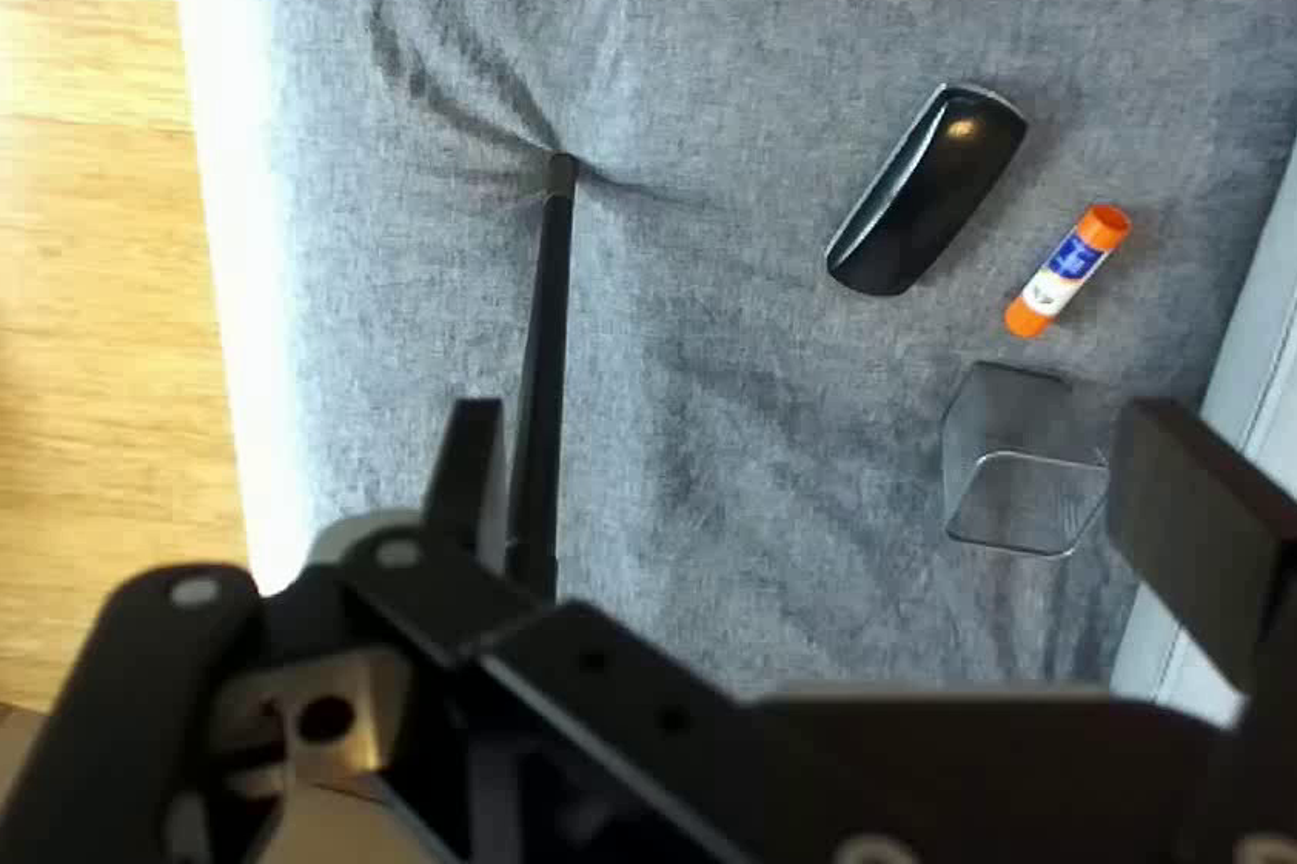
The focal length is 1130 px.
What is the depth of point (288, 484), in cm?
92.2
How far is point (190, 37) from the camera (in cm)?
84.2
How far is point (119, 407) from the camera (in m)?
1.47
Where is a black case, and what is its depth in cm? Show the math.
Position in the image: (929, 190)
Opposite edges: (858, 291), (996, 94)
Size in pixels = √((996 - 858)² + (291 - 94)²) = 241 px
Real size ≈ 15.5 cm
Depth = focal length · real size / size in pixels = 1130 · 15.5 / 241 = 72.7 cm
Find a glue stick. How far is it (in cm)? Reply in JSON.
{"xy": [1068, 268], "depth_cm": 74.3}
